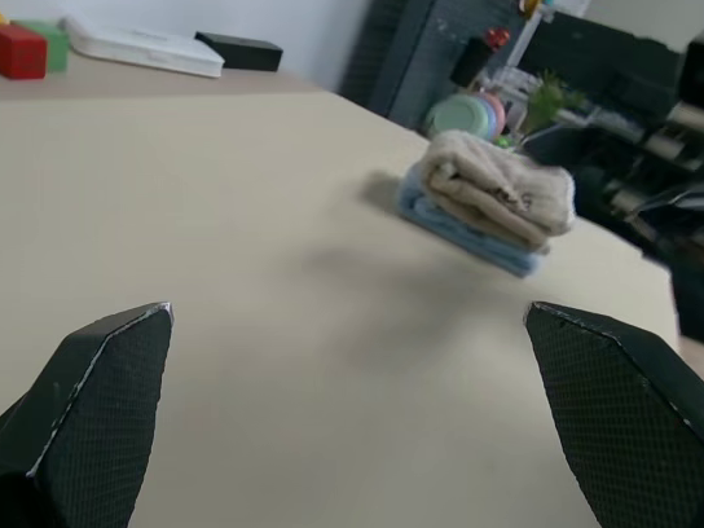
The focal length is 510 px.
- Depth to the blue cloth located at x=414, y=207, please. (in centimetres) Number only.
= 51.0
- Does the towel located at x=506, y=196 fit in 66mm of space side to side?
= no
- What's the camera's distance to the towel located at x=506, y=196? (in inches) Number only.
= 18.9
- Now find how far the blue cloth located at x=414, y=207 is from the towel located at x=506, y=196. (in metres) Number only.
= 0.086
